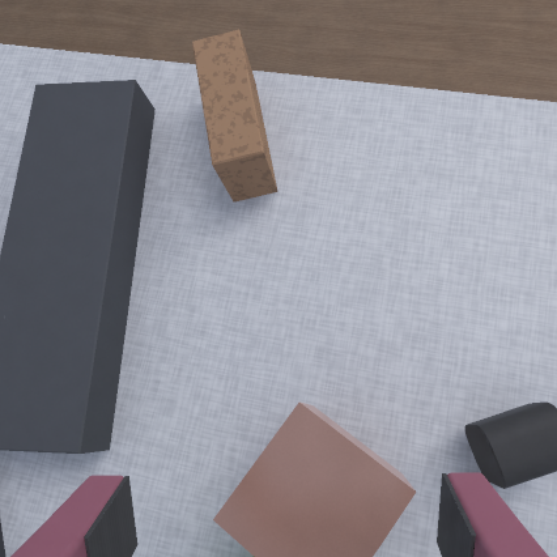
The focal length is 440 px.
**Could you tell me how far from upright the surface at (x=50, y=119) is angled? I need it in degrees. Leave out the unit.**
90

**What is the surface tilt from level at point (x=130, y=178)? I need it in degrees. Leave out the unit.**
90

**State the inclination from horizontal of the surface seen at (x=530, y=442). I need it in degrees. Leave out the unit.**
0

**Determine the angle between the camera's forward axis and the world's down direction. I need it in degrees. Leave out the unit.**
21

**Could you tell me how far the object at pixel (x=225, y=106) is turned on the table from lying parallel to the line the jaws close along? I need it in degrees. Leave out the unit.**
79

